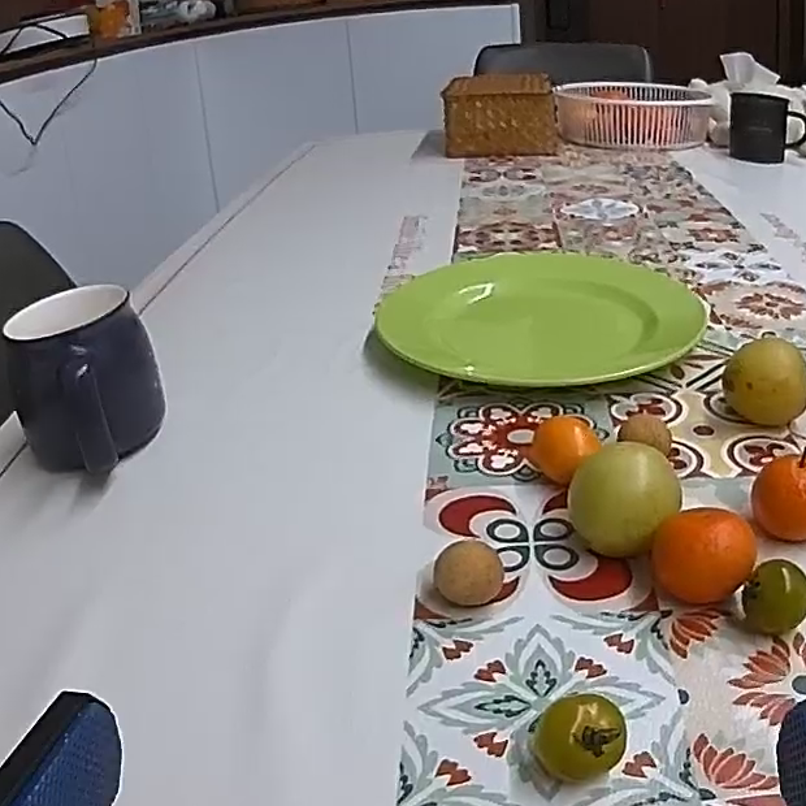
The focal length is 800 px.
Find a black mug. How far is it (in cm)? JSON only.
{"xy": [761, 128], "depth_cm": 98.0}
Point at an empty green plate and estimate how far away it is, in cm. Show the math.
Position in the image: (544, 319)
Edge pixels: (375, 320), (707, 320)
Size in pixels = 707 − 375 = 332 px
Real size ≈ 21.8 cm
Distance = focal length × real size ÷ size in pixels = 800 × 21.8 ÷ 332 = 52.5 cm
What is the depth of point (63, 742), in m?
0.092
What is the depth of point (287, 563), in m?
0.351
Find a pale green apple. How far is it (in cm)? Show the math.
Position in the image: (624, 498)
Edge pixels: (585, 545), (657, 451)
Size in pixels = √((657 − 585)² + (545 − 451)²) = 118 px
Real size ≈ 4.9 cm
Distance = focal length × real size ÷ size in pixels = 800 × 4.9 ÷ 118 = 33.2 cm
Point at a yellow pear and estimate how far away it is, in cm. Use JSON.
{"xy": [767, 381], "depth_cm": 39.4}
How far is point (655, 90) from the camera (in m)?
1.192
